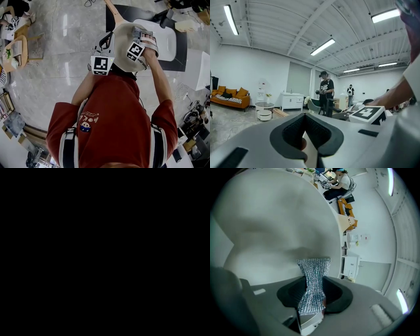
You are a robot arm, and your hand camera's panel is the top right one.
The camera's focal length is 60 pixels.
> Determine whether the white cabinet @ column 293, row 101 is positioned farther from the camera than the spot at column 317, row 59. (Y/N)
N
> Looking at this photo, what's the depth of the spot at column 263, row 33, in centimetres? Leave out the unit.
125.0
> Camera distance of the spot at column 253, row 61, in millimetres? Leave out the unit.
1681
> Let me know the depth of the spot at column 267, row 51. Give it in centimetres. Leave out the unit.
208.7
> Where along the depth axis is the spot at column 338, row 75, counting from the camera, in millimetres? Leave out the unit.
5511
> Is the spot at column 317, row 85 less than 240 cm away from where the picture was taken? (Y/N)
N
